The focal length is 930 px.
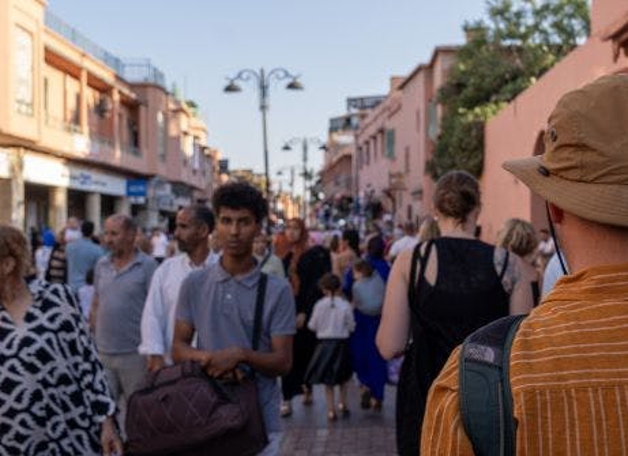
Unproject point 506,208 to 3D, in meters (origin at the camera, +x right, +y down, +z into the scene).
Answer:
(4.86, -0.48, 23.31)

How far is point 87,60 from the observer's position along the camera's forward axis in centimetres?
3473

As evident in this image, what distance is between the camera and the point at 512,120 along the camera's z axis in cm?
2300

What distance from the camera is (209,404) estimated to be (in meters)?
4.08

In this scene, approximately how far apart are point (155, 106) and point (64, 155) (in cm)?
1237

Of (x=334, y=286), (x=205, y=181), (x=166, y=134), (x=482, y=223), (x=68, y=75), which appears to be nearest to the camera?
(x=334, y=286)

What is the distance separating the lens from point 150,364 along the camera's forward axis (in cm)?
579

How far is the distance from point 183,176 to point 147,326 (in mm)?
48936

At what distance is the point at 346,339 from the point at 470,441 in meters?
7.91

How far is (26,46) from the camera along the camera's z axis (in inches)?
1120

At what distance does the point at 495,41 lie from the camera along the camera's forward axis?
3106 cm

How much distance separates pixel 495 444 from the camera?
135cm

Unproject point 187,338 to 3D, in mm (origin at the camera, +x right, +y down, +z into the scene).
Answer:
(-608, 530, 4478)

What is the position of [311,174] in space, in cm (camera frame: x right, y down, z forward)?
(-18, -356, 6236)

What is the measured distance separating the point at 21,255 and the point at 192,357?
88 centimetres

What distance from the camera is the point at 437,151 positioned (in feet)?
101

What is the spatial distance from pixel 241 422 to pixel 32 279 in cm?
120

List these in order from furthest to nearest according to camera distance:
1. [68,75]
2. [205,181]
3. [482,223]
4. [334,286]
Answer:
[205,181] → [68,75] → [482,223] → [334,286]

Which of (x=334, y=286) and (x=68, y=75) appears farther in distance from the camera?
(x=68, y=75)

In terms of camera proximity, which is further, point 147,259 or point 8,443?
point 147,259

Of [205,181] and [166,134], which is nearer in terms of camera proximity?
[166,134]

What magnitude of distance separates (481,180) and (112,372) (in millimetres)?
23161

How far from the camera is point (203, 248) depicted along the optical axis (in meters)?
6.34
